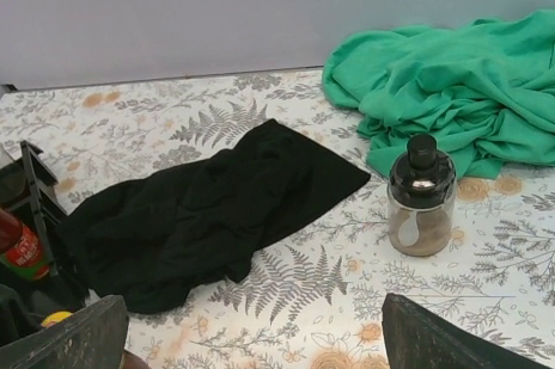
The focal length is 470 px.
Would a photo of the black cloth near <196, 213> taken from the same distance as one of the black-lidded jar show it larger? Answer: yes
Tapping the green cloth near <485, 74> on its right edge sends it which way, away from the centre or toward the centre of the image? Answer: toward the centre
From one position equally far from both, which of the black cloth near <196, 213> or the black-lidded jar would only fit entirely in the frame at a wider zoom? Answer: the black cloth
